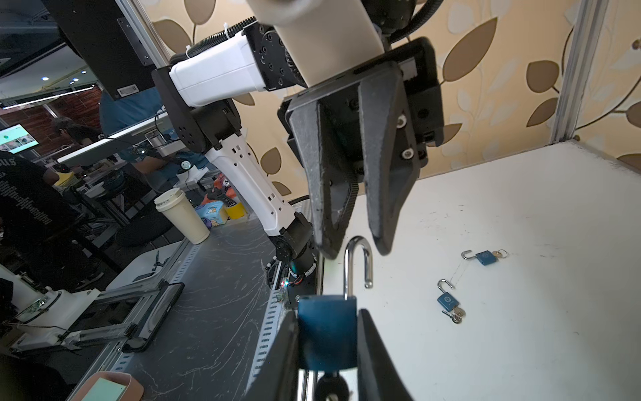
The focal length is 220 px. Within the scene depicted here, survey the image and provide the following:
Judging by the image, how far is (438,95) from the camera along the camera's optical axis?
137mm

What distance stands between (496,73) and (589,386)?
636mm

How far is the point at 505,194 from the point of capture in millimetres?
549

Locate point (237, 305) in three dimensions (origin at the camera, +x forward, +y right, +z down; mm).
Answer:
(543, -220, 251)

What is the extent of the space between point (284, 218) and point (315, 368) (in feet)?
1.283

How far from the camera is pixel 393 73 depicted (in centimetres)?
11.6

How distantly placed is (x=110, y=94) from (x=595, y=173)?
4.206 ft

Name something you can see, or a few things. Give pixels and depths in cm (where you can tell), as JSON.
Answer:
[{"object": "silver shackle", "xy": [358, 263]}, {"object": "key", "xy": [326, 390]}, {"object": "blue padlock", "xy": [328, 333], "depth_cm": 9.0}]

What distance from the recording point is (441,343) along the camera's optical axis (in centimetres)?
36.1

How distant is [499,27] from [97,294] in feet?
4.466

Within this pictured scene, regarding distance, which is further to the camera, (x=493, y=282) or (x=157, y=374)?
(x=157, y=374)

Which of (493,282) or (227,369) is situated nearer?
(493,282)

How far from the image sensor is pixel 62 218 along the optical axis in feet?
6.215

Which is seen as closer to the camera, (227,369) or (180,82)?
(180,82)

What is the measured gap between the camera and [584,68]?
56.5 cm

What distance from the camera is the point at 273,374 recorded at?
63 millimetres

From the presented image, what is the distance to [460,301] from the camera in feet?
1.309

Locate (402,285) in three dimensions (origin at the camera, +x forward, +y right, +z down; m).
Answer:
(0.456, 0.150, 0.172)
